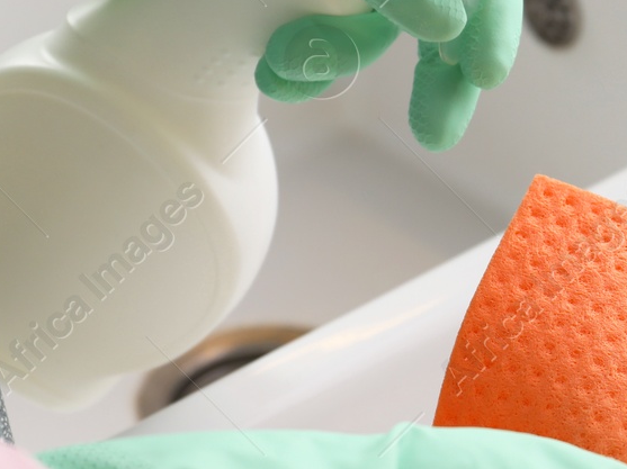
From the white spray bottle near (173, 92), how far is the sink drain near (211, 362) in centimetres? Leave out the unit.
=> 47.6
Give me the range from the camera to the sink drain near (211, 362). [centimetres] Leave out the unit.
=> 119.7
Which is nearer to the camera, would you say: the white spray bottle near (173, 92) or point (587, 153)?
=> white spray bottle near (173, 92)
